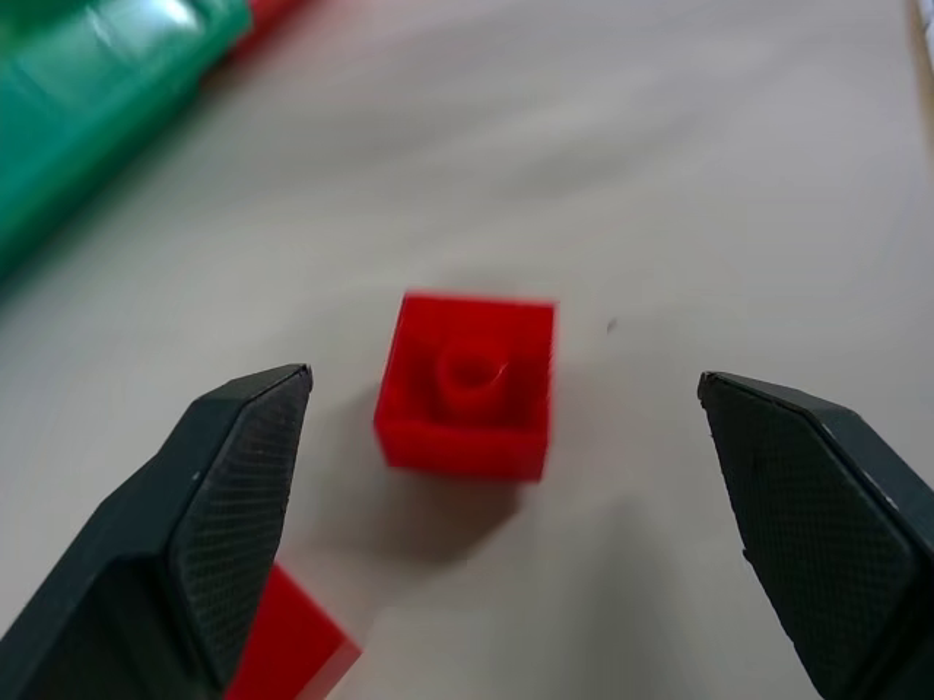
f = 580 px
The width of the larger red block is 0.034 m.
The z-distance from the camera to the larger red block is 0.119 m.
